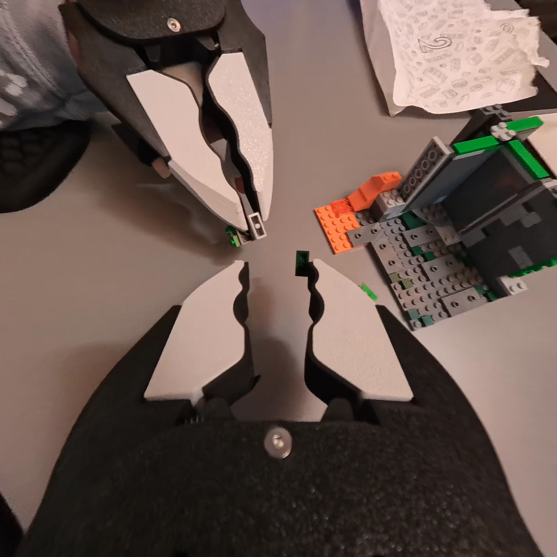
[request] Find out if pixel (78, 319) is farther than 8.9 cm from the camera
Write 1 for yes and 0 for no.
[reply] 1
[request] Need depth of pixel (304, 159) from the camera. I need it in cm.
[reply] 24.0 cm
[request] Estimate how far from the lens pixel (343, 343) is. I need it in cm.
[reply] 7.7 cm
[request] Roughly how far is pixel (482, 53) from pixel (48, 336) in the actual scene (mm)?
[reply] 539 mm
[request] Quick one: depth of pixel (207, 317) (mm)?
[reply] 88 mm
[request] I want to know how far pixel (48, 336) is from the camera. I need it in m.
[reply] 0.170 m
